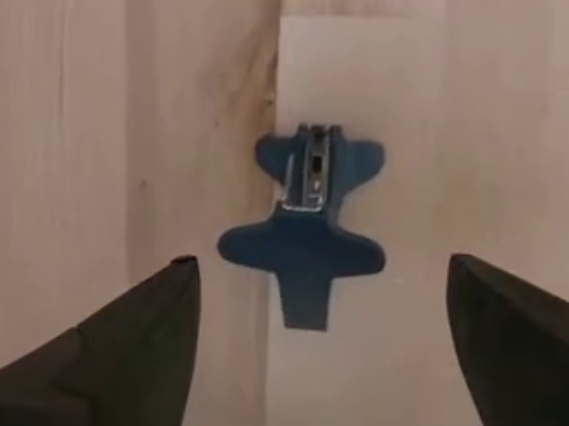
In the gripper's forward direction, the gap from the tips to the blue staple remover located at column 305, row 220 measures 1.1 centimetres.
